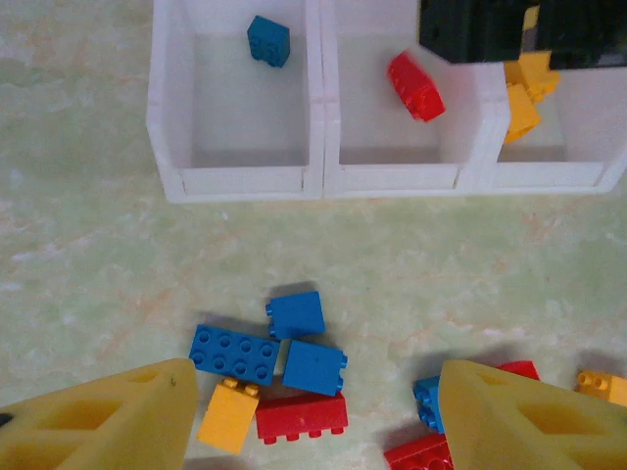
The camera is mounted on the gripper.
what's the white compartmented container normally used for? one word Storage
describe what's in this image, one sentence A wrist camera view shows blue, red and yellow-orange toy bricks on a greenish marbled surface, below white bins with a few bricks already in them sorted by color.
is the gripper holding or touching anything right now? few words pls Nothing visible between the fingers
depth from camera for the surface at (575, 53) 15.3 cm.
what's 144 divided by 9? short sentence 144 divided by 9 is 16.
